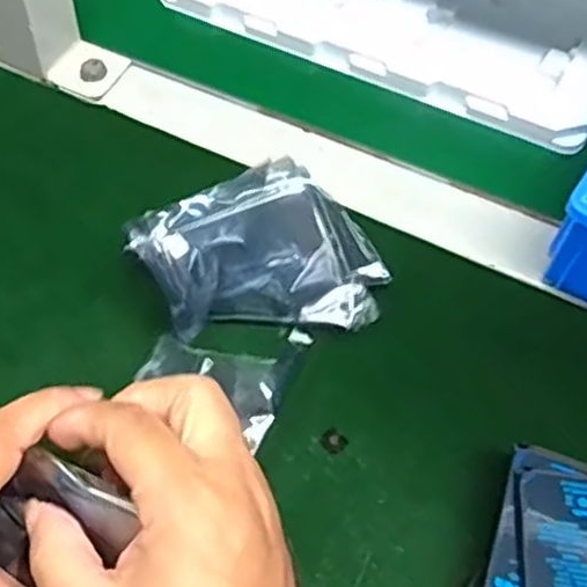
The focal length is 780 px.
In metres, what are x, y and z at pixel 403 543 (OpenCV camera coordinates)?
(0.044, 0.104, 0.340)

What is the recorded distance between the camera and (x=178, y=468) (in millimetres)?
235

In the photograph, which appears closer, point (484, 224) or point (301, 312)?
point (301, 312)

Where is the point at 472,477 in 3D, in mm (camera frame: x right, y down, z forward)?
(76, 80, 358)

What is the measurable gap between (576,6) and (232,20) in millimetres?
217

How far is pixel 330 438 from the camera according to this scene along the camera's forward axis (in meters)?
0.362

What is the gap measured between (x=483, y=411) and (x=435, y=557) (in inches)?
2.86

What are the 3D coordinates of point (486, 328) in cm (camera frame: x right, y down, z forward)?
(9.2, 1.7, 40.0)

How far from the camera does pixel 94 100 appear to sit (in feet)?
1.539

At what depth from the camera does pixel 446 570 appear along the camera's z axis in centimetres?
33.4

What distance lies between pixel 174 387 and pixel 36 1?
0.283m

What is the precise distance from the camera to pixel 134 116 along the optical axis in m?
0.469

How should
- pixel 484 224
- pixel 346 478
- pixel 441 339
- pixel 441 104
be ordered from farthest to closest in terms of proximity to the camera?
pixel 441 104, pixel 484 224, pixel 441 339, pixel 346 478

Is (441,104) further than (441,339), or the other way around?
(441,104)

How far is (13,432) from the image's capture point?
26.6 cm

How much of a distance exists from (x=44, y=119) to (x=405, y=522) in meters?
0.303

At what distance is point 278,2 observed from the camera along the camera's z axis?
0.518 metres

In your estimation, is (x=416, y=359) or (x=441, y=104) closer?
(x=416, y=359)

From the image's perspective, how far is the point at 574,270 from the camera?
15.53 inches

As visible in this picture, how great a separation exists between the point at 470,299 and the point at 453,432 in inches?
2.86

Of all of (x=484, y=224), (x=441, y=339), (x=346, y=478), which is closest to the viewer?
(x=346, y=478)

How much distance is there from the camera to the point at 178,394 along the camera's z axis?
0.266m

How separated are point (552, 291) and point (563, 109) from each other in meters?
0.120
